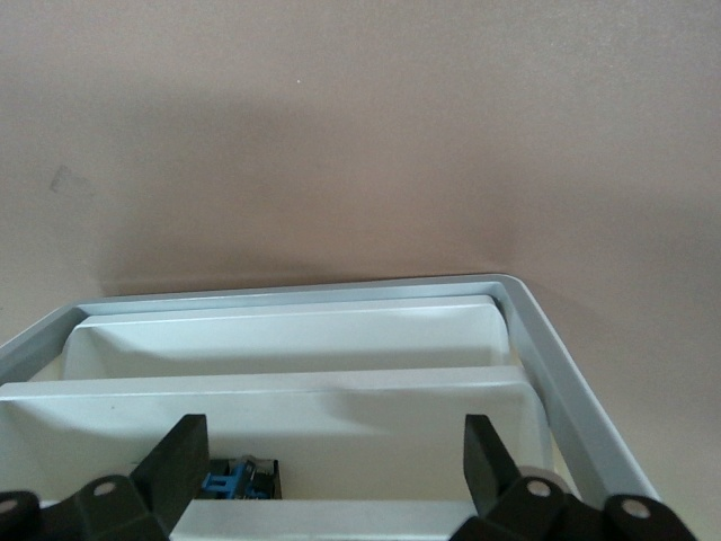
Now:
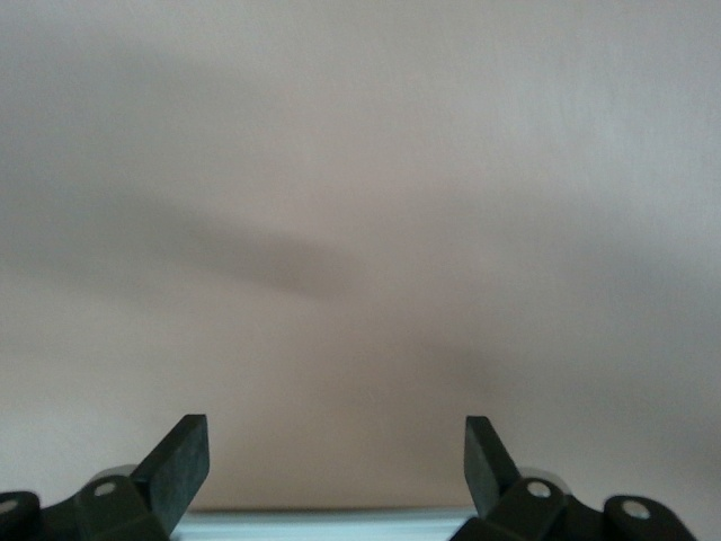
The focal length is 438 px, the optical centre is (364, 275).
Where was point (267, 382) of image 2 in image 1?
[155, 72]
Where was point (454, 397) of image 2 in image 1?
[421, 73]
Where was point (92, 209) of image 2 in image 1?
out of view
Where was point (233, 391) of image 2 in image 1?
[115, 94]
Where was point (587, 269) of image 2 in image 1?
out of view
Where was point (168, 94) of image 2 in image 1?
out of view
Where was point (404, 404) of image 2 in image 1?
[349, 92]
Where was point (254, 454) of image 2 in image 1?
[162, 201]
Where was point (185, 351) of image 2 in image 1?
[36, 26]
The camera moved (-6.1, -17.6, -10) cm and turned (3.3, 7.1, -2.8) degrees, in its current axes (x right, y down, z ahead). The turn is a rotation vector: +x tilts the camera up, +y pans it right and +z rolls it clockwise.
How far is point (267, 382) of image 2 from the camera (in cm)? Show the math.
Same point in image 1: (155, 72)
Lens distortion: small
Corrected for the turn = (155, 72) rotated by (-3.3, -7.1, 2.8) degrees = (101, 78)
Parallax in y = 78 - 382 = -304 px
Pixels from centre = 78 - 275 = -197 px
Depth = (focal length * move down - pixels from centre * move ahead) / parallax = (438 * (-17.6) - (-197) * (-10)) / (-304) = (-7708.8 - 1970) / (-304) = -9678.8 / (-304) = 31.8 cm
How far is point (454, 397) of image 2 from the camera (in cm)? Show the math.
Same point in image 1: (421, 73)
Lens distortion: small
Corrected for the turn = (421, 73) rotated by (-3.3, -7.1, 2.8) degrees = (375, 106)
Parallax in y = 106 - 397 = -291 px
Pixels from centre = 106 - 275 = -169 px
Depth = (focal length * move down - pixels from centre * move ahead) / parallax = (438 * (-17.6) - (-169) * (-10)) / (-291) = (-7708.8 - 1690) / (-291) = -9398.8 / (-291) = 32.3 cm
